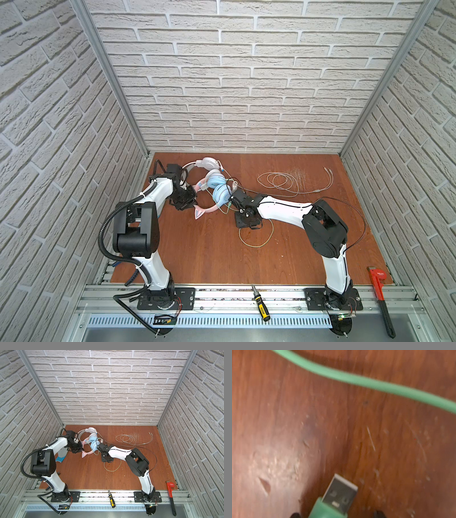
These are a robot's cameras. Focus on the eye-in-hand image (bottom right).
How far off is pixel x=396, y=406 from whoever took this picture in inches? Just the number.
3.4

Depth reading at pixel x=452, y=473 in inches? Just the number.
3.7

If I'm looking through this camera, how far away is pixel x=423, y=463 in inches? Just the number.
3.6

In three-dimensional space, how far apart are pixel x=389, y=437 and pixel x=378, y=366 in inches? Just the number.
1.1

What's the camera depth reading for pixel x=330, y=377 in inches? Just the number.
3.2

